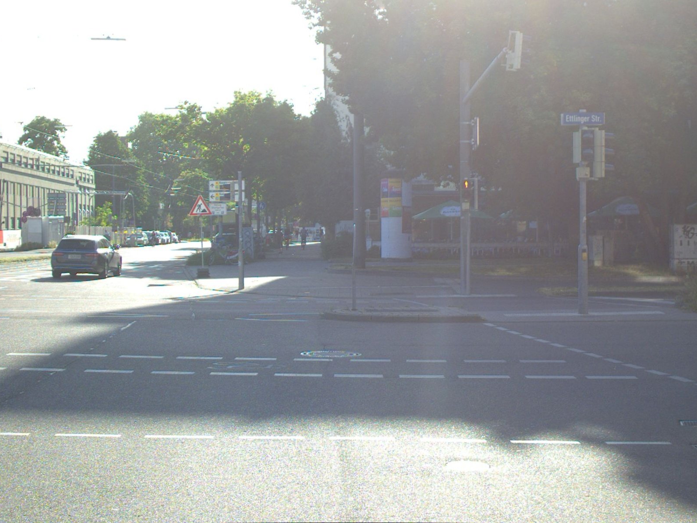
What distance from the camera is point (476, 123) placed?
40590 mm

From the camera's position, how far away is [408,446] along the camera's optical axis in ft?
36.9

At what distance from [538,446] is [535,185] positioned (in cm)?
3777

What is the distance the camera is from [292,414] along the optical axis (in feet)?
42.9

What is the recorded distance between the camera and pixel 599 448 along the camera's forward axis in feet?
37.3

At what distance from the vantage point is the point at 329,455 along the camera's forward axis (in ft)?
35.0

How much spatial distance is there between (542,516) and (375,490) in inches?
46.8

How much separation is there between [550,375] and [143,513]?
9026 mm

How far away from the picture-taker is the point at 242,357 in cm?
1847

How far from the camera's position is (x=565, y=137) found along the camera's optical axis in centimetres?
4797

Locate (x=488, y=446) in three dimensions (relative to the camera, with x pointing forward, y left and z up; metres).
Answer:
(11.30, -1.06, -1.39)

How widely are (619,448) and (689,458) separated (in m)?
0.61

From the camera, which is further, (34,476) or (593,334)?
(593,334)

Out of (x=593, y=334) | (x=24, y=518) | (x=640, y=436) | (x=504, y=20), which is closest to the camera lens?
(x=24, y=518)

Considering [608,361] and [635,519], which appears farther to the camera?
[608,361]

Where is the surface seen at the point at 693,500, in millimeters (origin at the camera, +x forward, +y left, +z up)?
(9228, -2129, -1468)

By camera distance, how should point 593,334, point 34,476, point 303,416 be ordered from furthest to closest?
1. point 593,334
2. point 303,416
3. point 34,476

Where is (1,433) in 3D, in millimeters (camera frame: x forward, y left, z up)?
(11478, 2674, -1319)

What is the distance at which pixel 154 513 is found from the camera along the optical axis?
27.6 ft

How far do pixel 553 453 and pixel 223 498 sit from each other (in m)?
3.06

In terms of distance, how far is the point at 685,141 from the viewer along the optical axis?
4709 centimetres

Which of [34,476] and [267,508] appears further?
[34,476]

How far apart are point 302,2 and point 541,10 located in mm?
9832
